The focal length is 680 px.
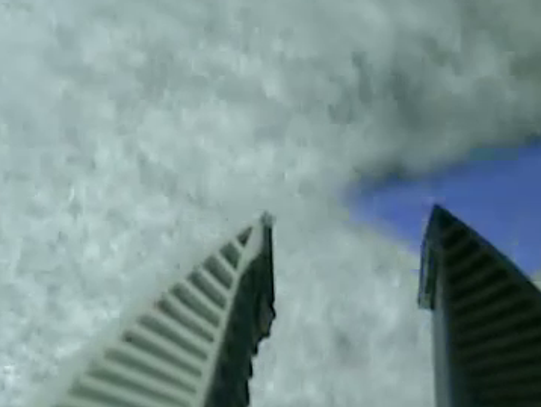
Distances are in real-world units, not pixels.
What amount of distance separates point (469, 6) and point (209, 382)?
0.325 ft

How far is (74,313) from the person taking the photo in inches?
6.98

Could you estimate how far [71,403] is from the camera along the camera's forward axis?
89mm

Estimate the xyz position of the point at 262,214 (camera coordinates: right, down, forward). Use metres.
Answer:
(-0.002, 0.002, 0.164)

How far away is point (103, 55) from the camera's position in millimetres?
154

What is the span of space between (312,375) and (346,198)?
49 millimetres

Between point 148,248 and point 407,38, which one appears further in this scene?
point 148,248

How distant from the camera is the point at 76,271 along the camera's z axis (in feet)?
0.567

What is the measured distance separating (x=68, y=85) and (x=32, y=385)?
0.079 m

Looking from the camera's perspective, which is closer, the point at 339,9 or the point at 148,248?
the point at 339,9

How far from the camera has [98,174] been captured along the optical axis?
16.4cm

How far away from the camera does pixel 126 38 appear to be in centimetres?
15.2

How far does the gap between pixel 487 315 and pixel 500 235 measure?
0.069 metres

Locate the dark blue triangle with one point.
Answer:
[517, 192]

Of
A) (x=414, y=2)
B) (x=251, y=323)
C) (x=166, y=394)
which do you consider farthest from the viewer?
(x=414, y=2)

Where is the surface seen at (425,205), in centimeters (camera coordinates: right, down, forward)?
(3.7, 0.1, 16.1)

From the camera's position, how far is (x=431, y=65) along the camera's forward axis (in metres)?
0.149

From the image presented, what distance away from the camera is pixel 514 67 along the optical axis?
148 millimetres
